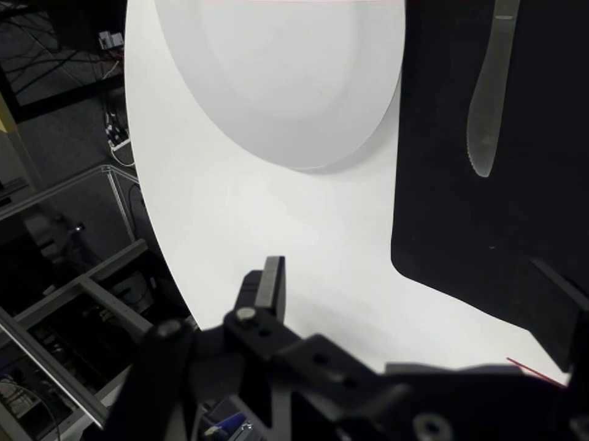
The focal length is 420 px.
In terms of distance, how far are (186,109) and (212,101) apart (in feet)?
0.259

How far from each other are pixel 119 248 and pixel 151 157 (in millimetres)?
2767

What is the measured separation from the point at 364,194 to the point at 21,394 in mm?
4329

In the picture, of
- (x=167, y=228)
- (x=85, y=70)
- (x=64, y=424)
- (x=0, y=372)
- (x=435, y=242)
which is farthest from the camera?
(x=0, y=372)

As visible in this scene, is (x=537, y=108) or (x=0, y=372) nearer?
(x=537, y=108)

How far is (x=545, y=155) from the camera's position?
255mm

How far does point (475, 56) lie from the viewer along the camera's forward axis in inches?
9.93

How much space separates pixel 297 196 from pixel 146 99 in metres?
0.235

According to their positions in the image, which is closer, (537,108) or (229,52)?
(537,108)

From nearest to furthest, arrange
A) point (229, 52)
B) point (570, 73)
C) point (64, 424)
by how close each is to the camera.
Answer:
point (570, 73)
point (229, 52)
point (64, 424)

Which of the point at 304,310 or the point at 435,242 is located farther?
the point at 304,310

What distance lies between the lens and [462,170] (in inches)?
11.72

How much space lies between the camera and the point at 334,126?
334 mm

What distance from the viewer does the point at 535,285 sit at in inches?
5.57

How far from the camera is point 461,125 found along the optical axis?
0.280 meters

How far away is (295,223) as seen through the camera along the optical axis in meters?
0.458

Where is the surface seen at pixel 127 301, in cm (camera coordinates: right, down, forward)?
(-115.9, 56.8, 299.8)

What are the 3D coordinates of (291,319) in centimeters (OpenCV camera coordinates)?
(-0.3, 13.6, 57.8)

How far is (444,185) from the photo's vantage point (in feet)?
1.028

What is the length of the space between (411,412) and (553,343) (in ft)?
0.273

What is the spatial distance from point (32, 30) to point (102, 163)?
715 mm

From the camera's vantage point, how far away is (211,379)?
0.358 ft

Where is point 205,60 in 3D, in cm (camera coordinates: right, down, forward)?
(-8.2, -14.9, 39.4)
